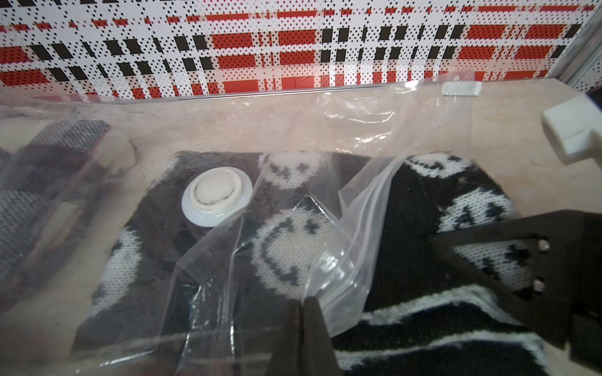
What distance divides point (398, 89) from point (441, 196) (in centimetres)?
33.8

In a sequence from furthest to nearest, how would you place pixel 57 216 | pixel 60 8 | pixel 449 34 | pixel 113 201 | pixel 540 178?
pixel 449 34 → pixel 60 8 → pixel 540 178 → pixel 113 201 → pixel 57 216

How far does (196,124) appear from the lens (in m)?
0.35

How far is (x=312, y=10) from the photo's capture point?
0.37m

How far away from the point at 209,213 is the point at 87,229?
0.13 m

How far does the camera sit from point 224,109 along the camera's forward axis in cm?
37.7

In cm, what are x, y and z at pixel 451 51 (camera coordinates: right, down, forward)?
(30.1, -25.8, 44.3)

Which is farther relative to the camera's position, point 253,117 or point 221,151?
point 253,117

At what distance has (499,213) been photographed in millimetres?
160

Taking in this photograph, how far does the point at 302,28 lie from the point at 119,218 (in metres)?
0.39

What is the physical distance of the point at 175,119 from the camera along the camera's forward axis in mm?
356

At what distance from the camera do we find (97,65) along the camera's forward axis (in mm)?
385

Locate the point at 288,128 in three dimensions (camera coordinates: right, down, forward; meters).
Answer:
(-0.019, -0.087, 0.342)

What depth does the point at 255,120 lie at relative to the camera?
0.36 m

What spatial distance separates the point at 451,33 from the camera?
422 millimetres

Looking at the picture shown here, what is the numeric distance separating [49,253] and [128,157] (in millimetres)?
133

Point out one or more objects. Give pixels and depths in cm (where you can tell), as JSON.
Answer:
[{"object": "valve", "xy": [218, 194], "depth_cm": 23.6}, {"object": "vacuum bag", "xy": [357, 127]}, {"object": "scarf", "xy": [408, 229], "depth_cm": 18.0}]

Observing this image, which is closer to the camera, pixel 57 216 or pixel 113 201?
pixel 57 216
